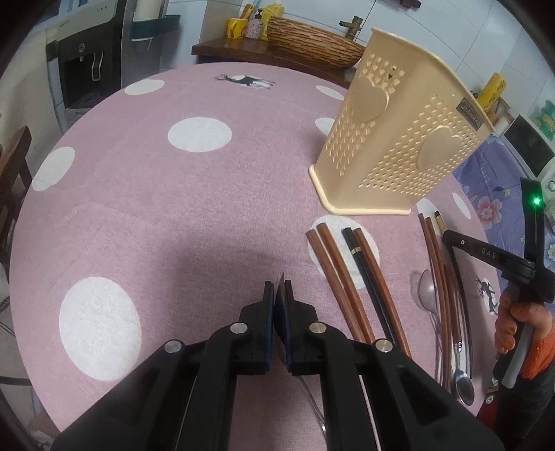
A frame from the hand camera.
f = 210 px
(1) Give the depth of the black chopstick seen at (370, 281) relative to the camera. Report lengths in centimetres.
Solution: 15.7
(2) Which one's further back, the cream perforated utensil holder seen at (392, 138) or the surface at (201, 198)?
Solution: surface at (201, 198)
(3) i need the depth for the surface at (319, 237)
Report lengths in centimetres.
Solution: 17.1
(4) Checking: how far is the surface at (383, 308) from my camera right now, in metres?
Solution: 0.146
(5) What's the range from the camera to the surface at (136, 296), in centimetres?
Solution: 10.8
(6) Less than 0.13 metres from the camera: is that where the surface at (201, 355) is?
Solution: yes
